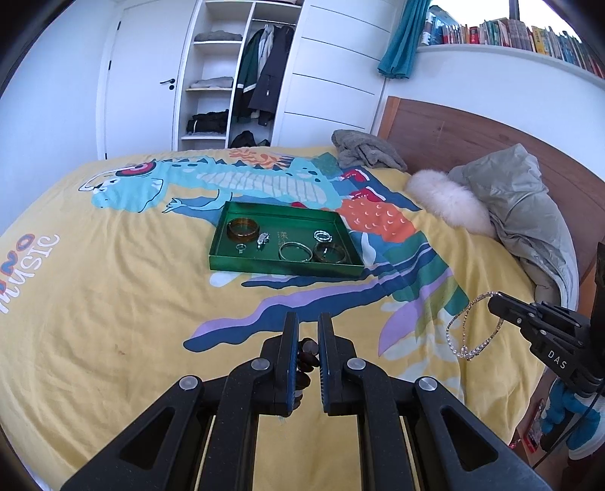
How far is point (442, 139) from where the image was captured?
89.7 centimetres

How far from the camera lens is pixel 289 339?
9.3 cm

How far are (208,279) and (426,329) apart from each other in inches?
16.02

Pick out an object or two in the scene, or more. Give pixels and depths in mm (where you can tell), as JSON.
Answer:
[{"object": "white fur cushion", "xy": [450, 204], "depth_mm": 550}, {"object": "dark bangle", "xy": [330, 252]}, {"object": "brown bead bracelet", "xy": [305, 357]}, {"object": "grey cloth", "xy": [363, 149], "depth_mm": 901}, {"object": "wooden headboard", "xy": [454, 140], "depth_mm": 824}, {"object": "silver bangle", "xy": [296, 252]}]

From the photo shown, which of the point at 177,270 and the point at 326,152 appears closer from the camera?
the point at 177,270

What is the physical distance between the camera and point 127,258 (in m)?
0.367

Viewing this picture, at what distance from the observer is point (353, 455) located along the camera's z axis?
0.208 metres

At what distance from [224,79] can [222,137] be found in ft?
1.675

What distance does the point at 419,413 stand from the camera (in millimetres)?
50

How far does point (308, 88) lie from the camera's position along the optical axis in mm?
1305

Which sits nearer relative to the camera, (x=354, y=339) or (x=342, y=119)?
(x=354, y=339)

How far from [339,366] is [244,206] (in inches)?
21.69

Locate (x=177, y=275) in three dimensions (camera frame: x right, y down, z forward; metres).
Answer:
(-0.236, 0.032, 0.373)

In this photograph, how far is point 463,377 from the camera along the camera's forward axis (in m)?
0.296

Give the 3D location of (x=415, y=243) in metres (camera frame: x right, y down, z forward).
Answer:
(0.269, -0.034, 0.538)

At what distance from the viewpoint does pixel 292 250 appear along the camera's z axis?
503mm

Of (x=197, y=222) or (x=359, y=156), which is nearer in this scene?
(x=197, y=222)

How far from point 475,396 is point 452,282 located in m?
0.244
